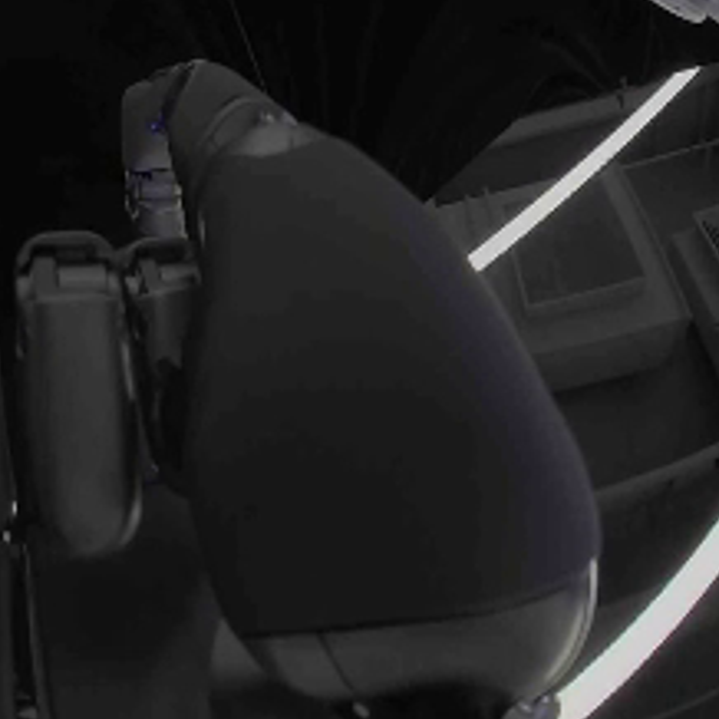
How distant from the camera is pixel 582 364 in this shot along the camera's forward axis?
243.7cm

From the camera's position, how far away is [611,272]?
232.8cm

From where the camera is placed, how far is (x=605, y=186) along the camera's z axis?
2.35m

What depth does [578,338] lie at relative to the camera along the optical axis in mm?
2341

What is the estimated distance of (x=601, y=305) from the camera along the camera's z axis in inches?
92.10
